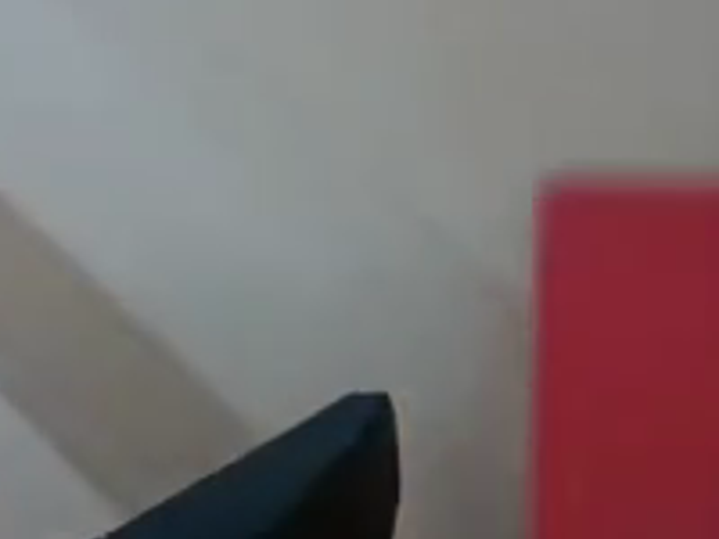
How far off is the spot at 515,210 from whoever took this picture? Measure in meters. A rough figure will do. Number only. 0.13
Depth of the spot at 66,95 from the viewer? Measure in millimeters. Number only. 136
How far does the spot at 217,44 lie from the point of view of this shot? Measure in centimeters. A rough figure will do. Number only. 13
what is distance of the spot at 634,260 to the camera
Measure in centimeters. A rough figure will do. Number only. 12
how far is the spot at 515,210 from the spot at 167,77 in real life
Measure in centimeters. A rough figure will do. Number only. 4
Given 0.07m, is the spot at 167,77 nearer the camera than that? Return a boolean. False
